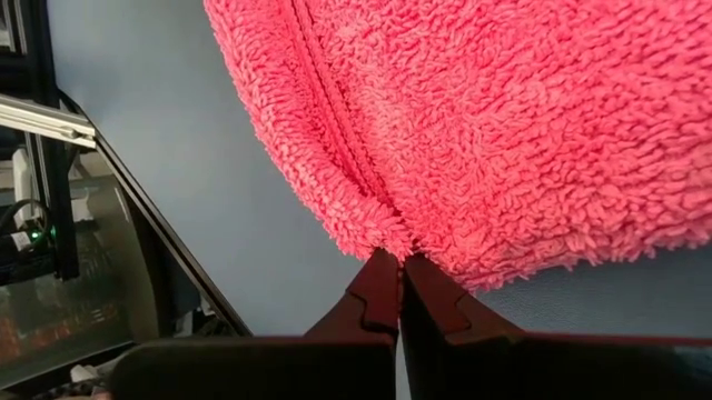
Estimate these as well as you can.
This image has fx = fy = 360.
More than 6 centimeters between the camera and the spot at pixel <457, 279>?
Yes
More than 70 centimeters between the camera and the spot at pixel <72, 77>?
No
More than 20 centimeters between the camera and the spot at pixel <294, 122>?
No
